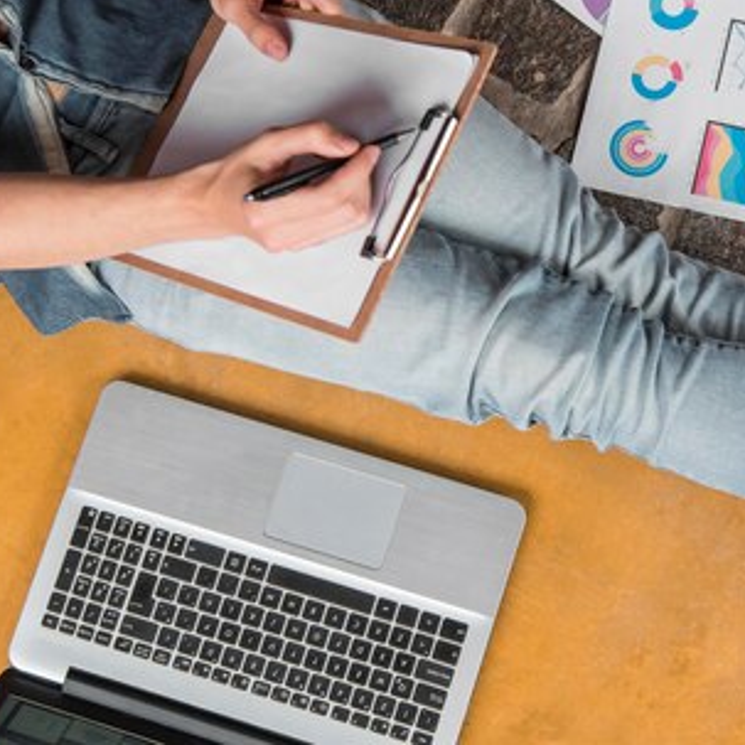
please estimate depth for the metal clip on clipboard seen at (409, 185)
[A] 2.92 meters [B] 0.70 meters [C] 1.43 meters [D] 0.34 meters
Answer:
C
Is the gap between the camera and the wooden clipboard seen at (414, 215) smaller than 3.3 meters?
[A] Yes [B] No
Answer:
A
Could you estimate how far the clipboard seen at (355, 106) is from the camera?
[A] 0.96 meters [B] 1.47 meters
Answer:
B
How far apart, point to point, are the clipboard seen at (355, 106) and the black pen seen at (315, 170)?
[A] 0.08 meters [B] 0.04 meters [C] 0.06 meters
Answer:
A
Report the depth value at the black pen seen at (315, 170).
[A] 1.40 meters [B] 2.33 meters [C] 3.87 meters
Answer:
A
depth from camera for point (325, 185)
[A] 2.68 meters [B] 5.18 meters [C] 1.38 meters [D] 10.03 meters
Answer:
C
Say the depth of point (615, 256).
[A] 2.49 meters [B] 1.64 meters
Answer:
B
